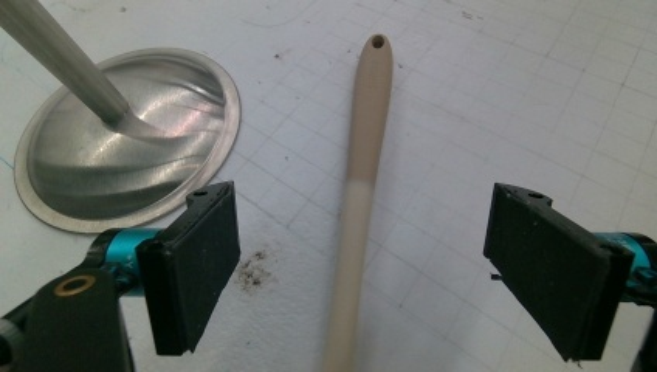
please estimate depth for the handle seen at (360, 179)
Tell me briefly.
The depth is 0.194m.

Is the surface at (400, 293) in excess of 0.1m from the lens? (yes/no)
Yes.

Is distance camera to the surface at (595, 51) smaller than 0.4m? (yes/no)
Yes.

